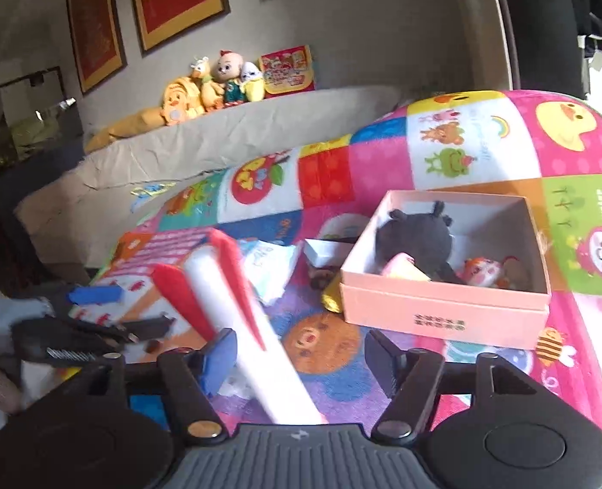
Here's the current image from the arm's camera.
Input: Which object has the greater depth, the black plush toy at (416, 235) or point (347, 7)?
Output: point (347, 7)
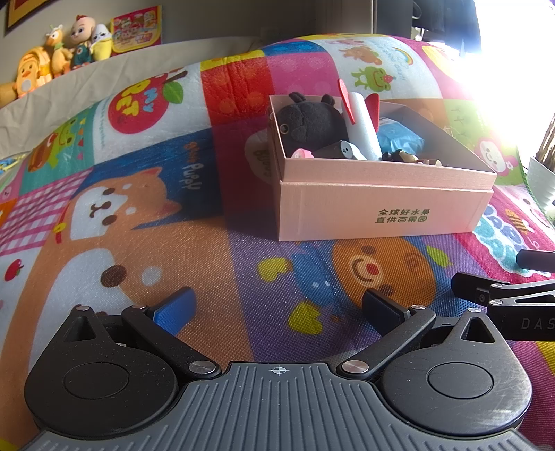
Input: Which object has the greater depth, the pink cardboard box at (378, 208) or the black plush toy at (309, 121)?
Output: the black plush toy
